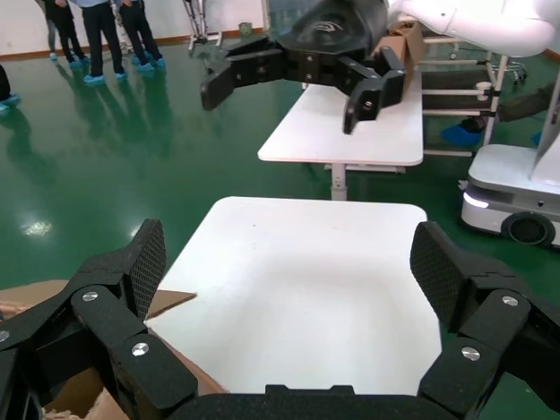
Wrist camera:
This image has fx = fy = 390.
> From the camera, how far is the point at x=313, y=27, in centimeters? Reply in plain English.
In this image, the depth of the point at x=313, y=27 is roughly 32.2 cm.
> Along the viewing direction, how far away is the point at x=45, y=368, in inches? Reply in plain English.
From the viewpoint of this photo, the point at x=45, y=368 is 3.7 in away.
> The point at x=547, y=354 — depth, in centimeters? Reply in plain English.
From the viewpoint of this photo, the point at x=547, y=354 is 9.9 cm away.
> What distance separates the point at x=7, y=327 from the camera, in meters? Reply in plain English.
The point at x=7, y=327 sits 0.094 m from the camera.
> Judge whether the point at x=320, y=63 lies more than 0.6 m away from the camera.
nope
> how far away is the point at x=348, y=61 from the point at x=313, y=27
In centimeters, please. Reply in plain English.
A straight line from the point at x=313, y=27 to the point at x=348, y=61 would be 5.4 cm long.
